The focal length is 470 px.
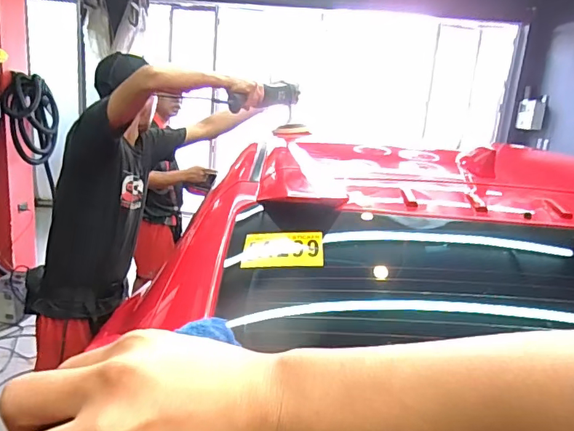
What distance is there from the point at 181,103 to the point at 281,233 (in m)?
1.728

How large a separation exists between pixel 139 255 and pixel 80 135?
4.494 feet

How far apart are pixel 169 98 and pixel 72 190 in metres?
1.216

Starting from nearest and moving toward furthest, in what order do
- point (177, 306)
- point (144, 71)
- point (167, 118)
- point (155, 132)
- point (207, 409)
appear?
point (207, 409) < point (177, 306) < point (144, 71) < point (155, 132) < point (167, 118)

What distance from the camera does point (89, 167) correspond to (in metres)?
1.221

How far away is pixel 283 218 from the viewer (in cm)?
97.7

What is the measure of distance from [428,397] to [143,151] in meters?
1.359

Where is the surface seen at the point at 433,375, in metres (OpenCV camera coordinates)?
(0.058, 0.064, 0.191)

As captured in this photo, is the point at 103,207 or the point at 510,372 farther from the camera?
the point at 103,207

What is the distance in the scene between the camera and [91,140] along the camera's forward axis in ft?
3.922

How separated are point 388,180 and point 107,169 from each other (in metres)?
0.724

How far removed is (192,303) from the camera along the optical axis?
0.785 metres

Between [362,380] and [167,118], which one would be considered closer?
[362,380]

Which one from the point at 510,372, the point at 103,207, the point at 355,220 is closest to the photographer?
the point at 510,372

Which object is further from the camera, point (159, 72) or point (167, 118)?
point (167, 118)

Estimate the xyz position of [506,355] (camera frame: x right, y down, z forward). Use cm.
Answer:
(8.3, 5.3, 18.3)

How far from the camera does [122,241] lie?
1.346 meters

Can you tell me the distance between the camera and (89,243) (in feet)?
4.152

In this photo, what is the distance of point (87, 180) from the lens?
4.037 ft

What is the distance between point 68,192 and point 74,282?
25.6cm

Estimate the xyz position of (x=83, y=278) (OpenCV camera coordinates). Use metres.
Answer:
(-0.568, 0.176, 1.279)

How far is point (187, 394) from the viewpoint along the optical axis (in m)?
0.204

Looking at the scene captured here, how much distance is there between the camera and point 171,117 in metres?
2.376
